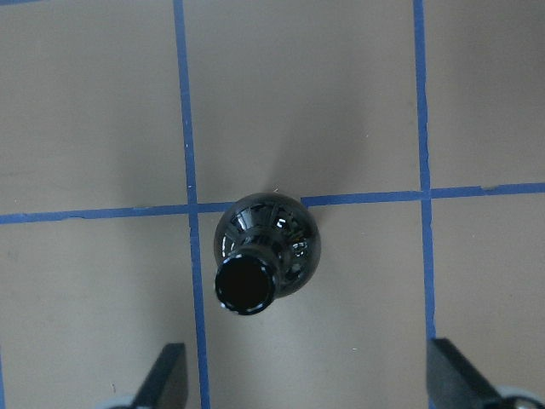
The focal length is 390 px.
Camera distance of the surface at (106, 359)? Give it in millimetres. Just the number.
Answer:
438
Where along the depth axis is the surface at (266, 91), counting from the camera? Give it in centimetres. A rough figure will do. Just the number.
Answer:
41
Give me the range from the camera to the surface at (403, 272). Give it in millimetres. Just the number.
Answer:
406
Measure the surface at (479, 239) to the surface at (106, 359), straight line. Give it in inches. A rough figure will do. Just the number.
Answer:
16
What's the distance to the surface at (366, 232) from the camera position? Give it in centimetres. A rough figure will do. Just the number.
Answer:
41
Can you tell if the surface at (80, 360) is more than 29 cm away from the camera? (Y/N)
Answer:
Y
